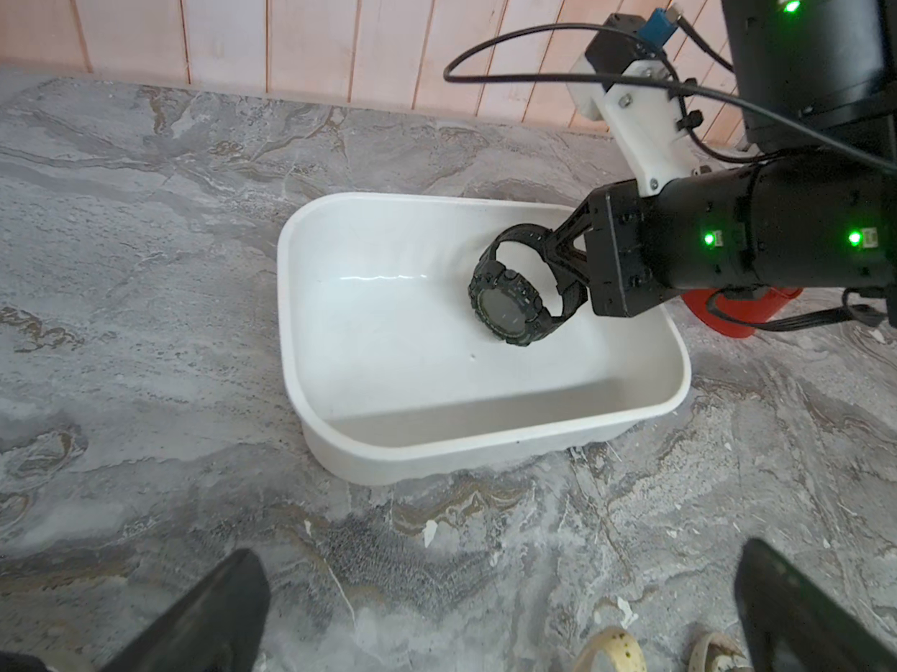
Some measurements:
Give the distance from the end effector fingertips to the storage box at <457, 448>. Round it. Roughly 0.13 metres.
